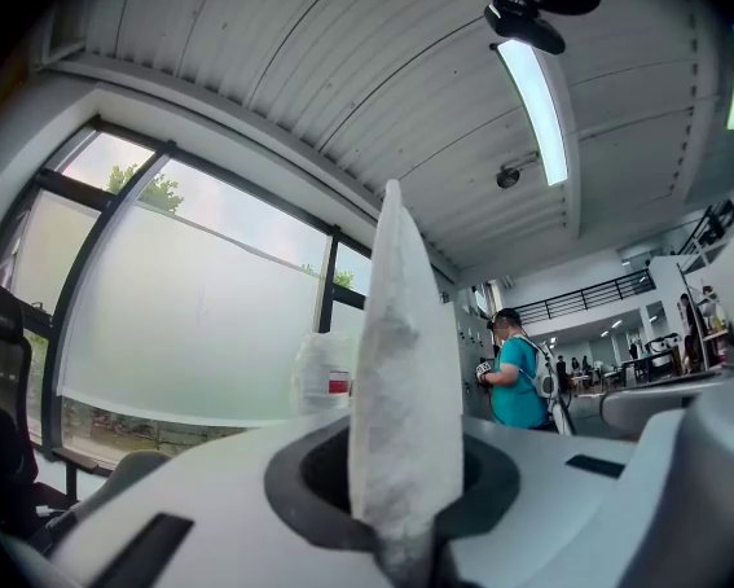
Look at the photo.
Which would the camera see as farther away: the surface at column 370, row 143 or the surface at column 332, row 223?
A. the surface at column 370, row 143 B. the surface at column 332, row 223
B
Distance of the surface at column 334, row 267 from camera < 3 m?
A. No B. Yes
B
Which has more distance from the camera: the surface at column 535, row 216 or the surface at column 475, row 245?
A. the surface at column 475, row 245 B. the surface at column 535, row 216
A
Which is the closer of the two, the surface at column 483, row 359 or the surface at column 278, row 143?
A. the surface at column 483, row 359 B. the surface at column 278, row 143
B
Next, the distance between the surface at column 535, row 216 and the surface at column 475, row 245.
A. 1.76 m B. 0.85 m
B
